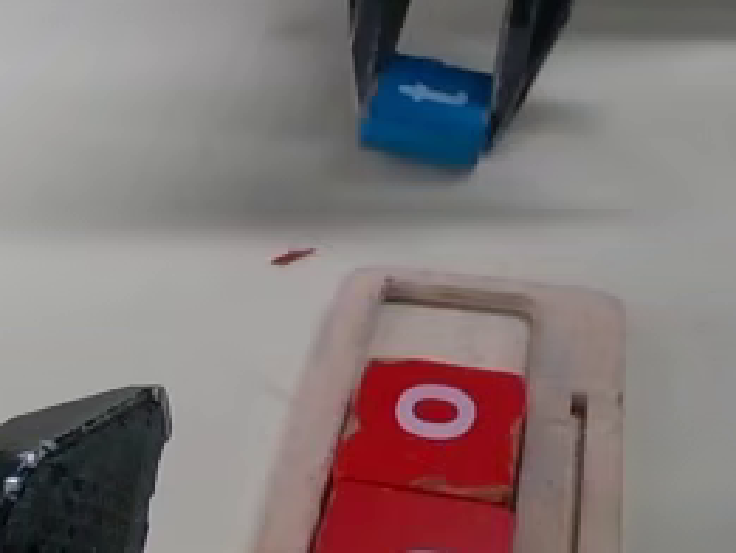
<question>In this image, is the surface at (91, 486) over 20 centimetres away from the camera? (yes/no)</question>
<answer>no</answer>
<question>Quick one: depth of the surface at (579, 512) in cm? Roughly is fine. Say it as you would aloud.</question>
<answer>twenty centimetres</answer>
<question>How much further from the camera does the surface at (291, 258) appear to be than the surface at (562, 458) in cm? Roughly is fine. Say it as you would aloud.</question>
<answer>five centimetres</answer>
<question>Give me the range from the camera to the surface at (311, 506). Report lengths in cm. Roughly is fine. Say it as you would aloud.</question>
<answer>twenty centimetres</answer>
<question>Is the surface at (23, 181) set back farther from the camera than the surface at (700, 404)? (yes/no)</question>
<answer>yes</answer>
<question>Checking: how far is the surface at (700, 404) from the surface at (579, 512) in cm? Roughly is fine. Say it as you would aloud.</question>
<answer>four centimetres</answer>
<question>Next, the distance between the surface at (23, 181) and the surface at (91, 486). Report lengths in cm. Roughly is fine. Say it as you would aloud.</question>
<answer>twenty centimetres</answer>
